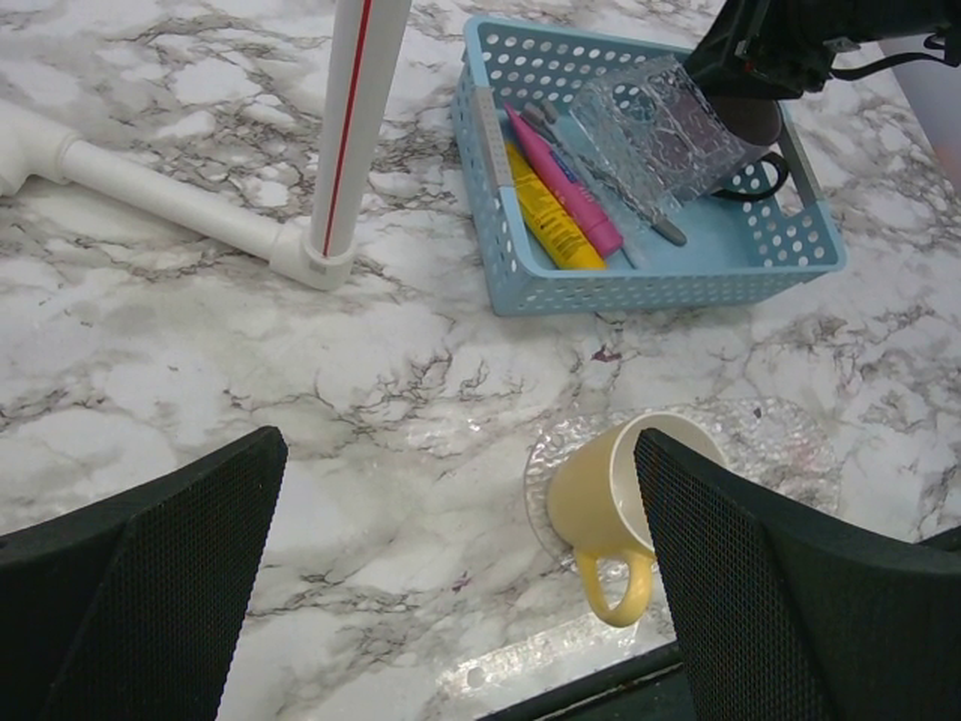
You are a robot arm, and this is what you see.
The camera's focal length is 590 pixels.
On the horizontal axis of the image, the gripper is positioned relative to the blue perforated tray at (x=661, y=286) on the left.
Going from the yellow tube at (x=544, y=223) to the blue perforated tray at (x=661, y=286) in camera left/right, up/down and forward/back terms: 8.3 cm to the right, 5.1 cm down and 2.2 cm back.
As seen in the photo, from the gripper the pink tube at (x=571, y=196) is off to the right.
